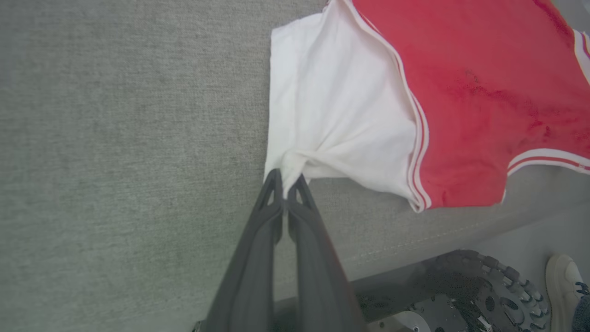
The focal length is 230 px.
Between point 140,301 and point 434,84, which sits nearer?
point 140,301

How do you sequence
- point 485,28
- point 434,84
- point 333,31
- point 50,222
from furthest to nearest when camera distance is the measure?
point 485,28, point 434,84, point 333,31, point 50,222

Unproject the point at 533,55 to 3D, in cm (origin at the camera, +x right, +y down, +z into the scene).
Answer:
(27.8, -12.0, 24.4)

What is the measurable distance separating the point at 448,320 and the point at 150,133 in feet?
1.81

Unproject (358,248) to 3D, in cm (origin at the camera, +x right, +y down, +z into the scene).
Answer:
(4.4, 6.2, 15.6)

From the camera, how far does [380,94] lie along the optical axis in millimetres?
157

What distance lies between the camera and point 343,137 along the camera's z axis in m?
0.14

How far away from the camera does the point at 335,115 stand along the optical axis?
0.14 metres

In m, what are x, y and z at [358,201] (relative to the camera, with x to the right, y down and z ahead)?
(0.044, 0.029, 0.154)

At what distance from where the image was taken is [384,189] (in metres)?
0.15

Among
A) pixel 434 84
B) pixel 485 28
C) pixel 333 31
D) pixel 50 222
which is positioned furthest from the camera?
pixel 485 28

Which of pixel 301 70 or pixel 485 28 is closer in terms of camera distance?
pixel 301 70

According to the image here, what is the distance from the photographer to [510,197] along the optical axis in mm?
209

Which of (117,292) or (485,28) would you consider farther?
(485,28)

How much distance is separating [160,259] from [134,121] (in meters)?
0.07

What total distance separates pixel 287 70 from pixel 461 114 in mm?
148

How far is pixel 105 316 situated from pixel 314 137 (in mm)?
144

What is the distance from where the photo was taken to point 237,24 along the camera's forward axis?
5.56 inches

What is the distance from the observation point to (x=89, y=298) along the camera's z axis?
0.10 m

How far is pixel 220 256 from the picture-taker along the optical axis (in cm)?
12.5

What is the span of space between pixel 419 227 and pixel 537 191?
0.17 metres

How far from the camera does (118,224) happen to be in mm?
111

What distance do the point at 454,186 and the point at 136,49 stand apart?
0.772ft
